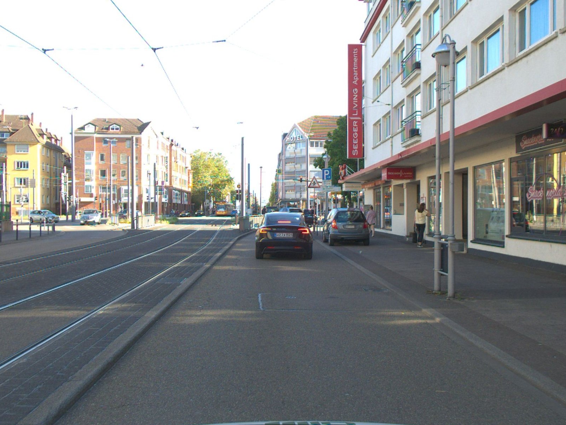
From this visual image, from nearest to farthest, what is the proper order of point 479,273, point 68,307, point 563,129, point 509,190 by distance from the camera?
point 68,307, point 563,129, point 479,273, point 509,190

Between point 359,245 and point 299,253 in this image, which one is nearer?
point 299,253

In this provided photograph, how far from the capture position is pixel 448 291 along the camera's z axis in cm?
1066

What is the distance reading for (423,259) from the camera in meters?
17.5

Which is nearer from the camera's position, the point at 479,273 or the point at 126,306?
the point at 126,306

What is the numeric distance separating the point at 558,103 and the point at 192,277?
8158 mm

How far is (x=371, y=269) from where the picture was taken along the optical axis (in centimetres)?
1502

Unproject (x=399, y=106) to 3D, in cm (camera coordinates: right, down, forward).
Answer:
(620, -537, 3049)

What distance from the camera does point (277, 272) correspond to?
14.3 meters

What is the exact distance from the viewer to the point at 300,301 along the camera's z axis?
965cm

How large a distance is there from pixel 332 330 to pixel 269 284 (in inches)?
181

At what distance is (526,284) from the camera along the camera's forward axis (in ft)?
37.4

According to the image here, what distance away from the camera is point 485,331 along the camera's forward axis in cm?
734

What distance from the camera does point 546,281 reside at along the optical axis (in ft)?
38.8

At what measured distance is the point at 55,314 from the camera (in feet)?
26.0

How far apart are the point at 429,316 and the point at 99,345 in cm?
488

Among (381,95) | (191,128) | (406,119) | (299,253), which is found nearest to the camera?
(299,253)

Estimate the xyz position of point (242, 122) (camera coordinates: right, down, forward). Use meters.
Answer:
(-2.18, -4.59, 30.63)

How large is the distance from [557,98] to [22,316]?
9636mm

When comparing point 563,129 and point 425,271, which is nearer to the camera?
point 563,129

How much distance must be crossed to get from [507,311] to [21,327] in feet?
22.5

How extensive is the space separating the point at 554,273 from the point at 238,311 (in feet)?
26.4

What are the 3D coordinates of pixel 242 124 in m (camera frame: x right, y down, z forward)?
(-2.17, -4.48, 30.62)
